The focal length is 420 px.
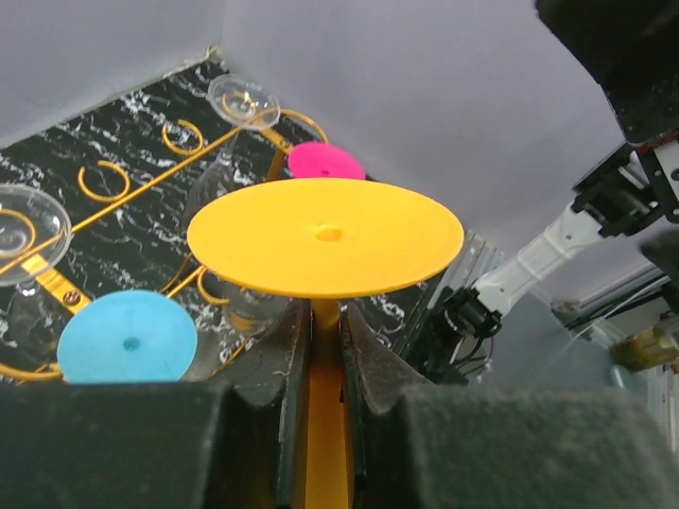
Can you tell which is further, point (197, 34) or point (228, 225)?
point (197, 34)

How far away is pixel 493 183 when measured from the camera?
842 mm

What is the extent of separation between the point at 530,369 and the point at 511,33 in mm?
600

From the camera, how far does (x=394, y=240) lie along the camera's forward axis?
0.372 ft

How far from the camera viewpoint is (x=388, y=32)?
77.3 centimetres

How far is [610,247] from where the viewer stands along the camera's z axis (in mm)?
803

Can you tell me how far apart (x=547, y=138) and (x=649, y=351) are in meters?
0.486

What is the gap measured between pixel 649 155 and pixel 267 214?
17.9 centimetres

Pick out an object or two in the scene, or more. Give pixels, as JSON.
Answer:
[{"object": "clear glass", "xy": [242, 101]}, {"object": "blue glass", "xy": [126, 337]}, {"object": "pink glass", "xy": [324, 161]}]

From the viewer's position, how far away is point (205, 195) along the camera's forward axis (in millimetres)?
486

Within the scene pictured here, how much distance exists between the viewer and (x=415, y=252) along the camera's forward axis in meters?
0.107

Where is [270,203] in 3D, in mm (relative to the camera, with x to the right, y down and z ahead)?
(-19, -17, 131)

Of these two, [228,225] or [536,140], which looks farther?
[536,140]

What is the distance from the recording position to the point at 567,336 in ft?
2.894

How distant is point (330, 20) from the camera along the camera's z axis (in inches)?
32.23

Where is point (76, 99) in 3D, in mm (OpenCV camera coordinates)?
(-462, -287, 746)

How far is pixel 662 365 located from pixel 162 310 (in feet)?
3.453

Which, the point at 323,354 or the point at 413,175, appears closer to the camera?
the point at 323,354
